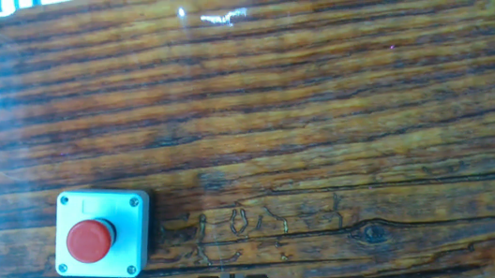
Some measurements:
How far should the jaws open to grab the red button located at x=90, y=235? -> 34 millimeters.
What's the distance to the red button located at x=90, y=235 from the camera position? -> 330 millimeters.
